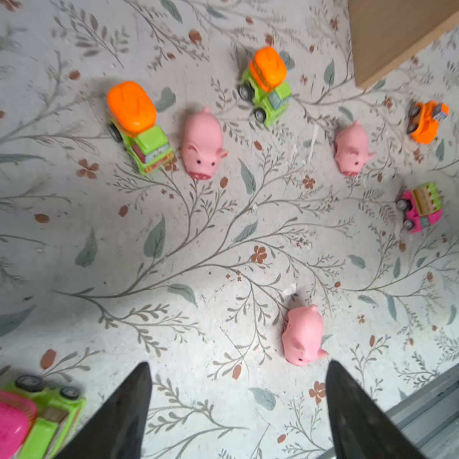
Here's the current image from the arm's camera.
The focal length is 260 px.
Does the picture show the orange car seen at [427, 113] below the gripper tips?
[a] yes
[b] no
[b] no
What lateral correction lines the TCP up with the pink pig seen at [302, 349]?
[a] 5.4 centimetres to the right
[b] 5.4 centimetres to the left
[a] 5.4 centimetres to the right
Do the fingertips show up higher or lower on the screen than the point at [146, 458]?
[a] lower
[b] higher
[b] higher
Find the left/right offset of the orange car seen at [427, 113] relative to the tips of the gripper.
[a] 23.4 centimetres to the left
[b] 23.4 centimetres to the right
[b] 23.4 centimetres to the right
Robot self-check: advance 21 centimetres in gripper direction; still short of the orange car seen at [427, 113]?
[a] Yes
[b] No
[a] Yes
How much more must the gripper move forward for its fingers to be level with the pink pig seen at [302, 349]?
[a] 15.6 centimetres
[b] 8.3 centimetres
[b] 8.3 centimetres
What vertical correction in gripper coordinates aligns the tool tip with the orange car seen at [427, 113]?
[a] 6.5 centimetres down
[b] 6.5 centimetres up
[b] 6.5 centimetres up
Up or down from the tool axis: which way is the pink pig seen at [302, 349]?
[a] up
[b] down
[b] down
